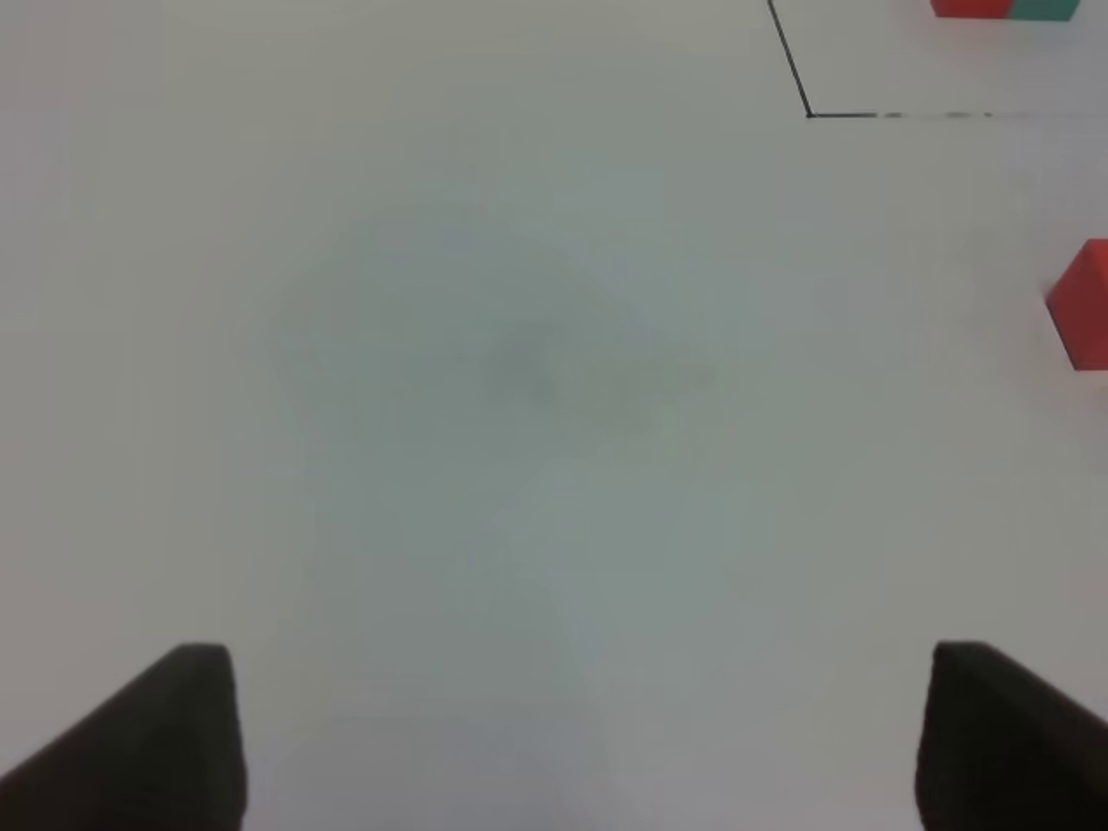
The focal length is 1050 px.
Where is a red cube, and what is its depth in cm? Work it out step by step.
Location: (1082, 303)
Opposite edges: (1076, 253), (1076, 369)
Span in the image = 369 − 253 = 116 px
True span ≈ 4.8 cm
Distance = focal length × true span ÷ span in the image = 1050 × 4.8 ÷ 116 = 43.4 cm
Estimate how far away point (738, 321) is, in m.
0.45
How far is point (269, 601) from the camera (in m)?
0.37
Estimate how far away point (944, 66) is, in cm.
54.8
